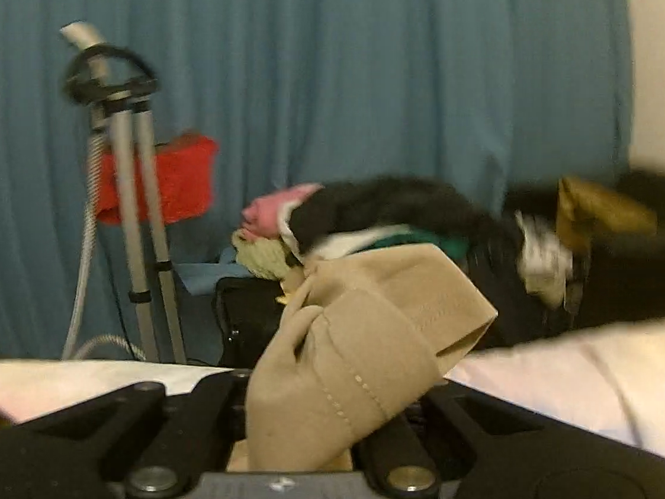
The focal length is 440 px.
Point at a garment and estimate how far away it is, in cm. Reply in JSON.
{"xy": [426, 204], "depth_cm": 98.6}
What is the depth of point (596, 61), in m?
1.262
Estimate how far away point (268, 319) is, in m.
0.963
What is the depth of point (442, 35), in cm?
123.6
